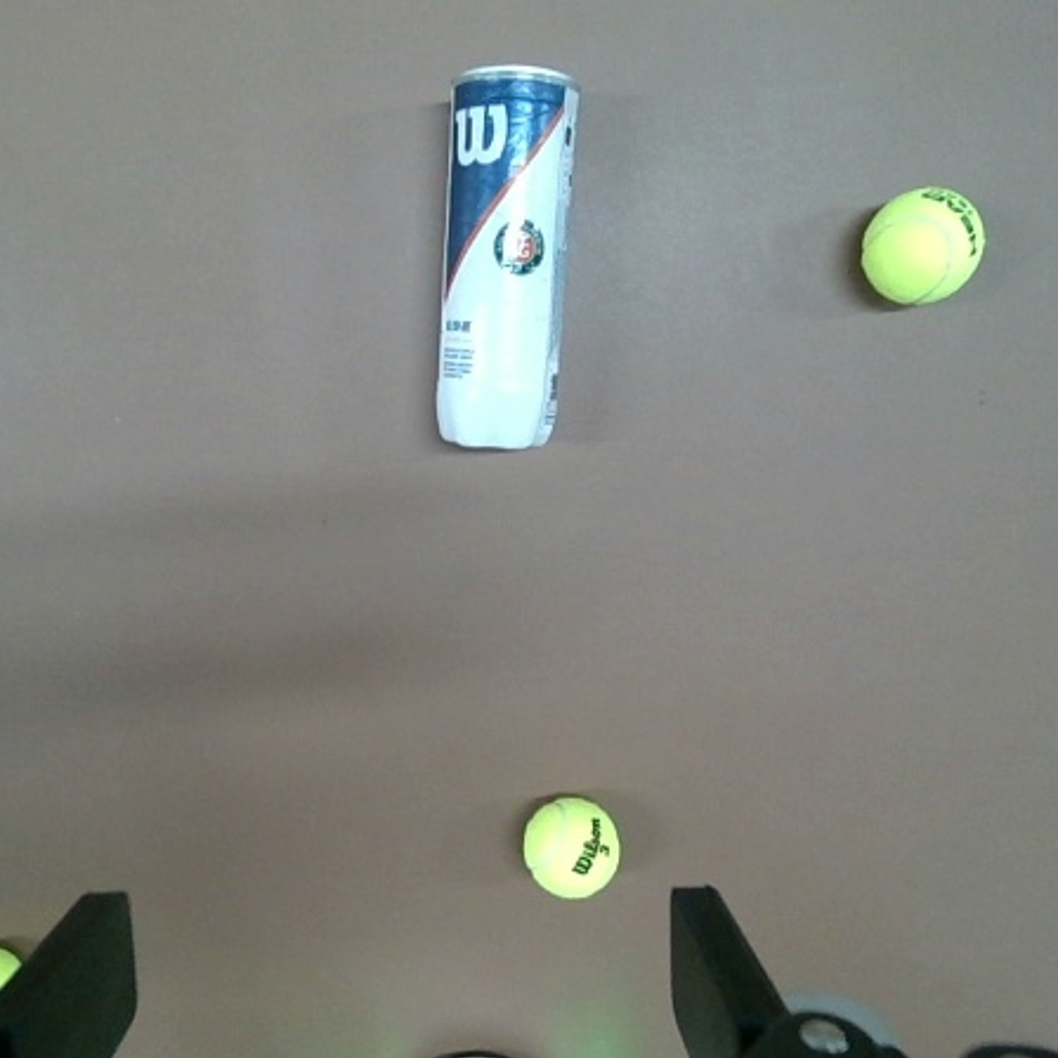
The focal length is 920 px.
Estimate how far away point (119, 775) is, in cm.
67.0
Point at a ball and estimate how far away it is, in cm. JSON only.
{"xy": [922, 242], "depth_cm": 52.3}
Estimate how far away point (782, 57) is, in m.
0.550
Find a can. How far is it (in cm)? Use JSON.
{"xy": [513, 131], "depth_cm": 50.5}
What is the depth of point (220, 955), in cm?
70.7
